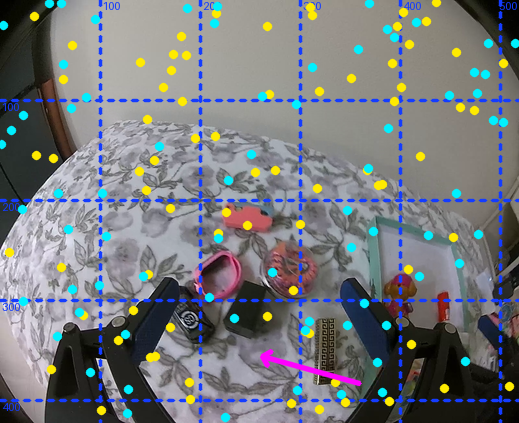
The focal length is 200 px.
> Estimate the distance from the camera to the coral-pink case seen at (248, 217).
27.6 cm.
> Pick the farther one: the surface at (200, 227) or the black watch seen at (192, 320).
The surface at (200, 227).
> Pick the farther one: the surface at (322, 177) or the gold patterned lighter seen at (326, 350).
The surface at (322, 177).
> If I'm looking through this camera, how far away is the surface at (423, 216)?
33.8 cm.
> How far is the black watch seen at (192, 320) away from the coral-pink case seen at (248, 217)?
15.5 cm.
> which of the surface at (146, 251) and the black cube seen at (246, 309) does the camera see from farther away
The surface at (146, 251).
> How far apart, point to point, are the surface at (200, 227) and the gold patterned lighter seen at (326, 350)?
23.2 cm.
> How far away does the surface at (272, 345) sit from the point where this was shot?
19.5 cm.
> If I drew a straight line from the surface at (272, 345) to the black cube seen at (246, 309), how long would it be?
6.0 cm.
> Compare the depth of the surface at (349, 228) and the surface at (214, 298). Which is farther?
The surface at (349, 228).
